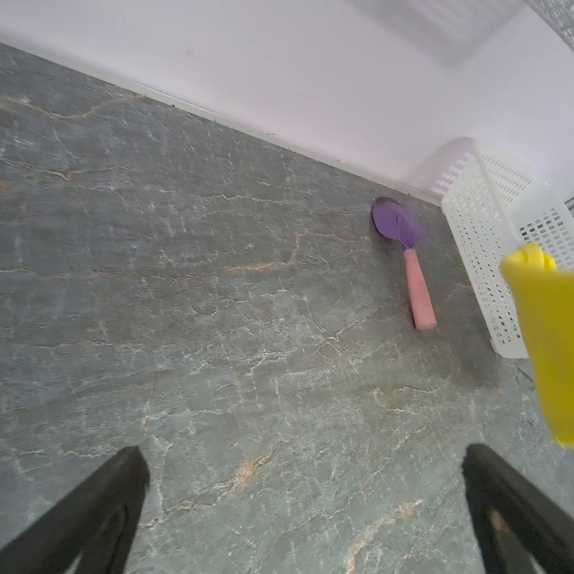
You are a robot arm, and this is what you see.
The lateral shift required before the jaws line up with the pink handle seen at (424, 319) is 16.1 centimeters to the right.
The gripper's remaining advance to be level with the pink handle is 28.0 centimeters.
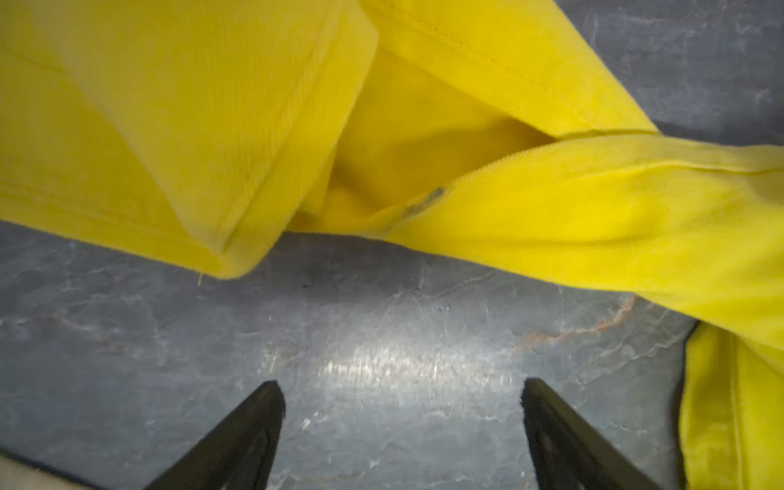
The lateral shift required before the jaws line up with the yellow cloth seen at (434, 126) is 1.9 centimeters to the right.
The gripper's remaining advance to be level with the yellow cloth is 7.9 centimeters.
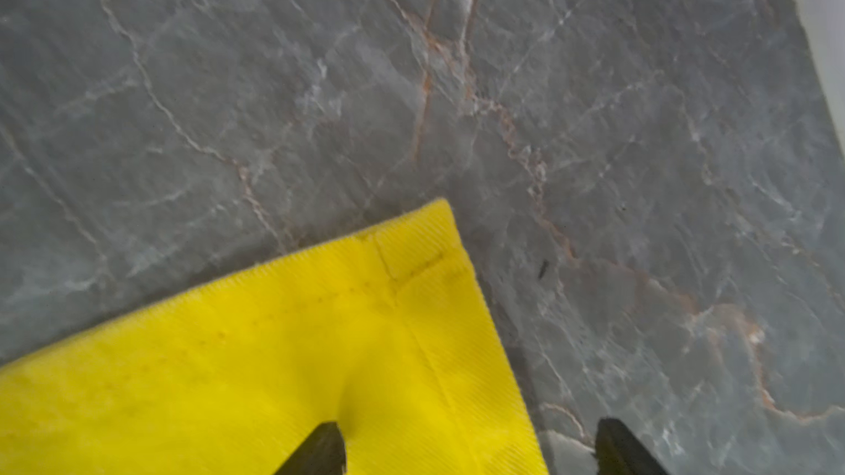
The lateral shift required before the jaws line up with the fabric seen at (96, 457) is 8.6 centimeters to the left.
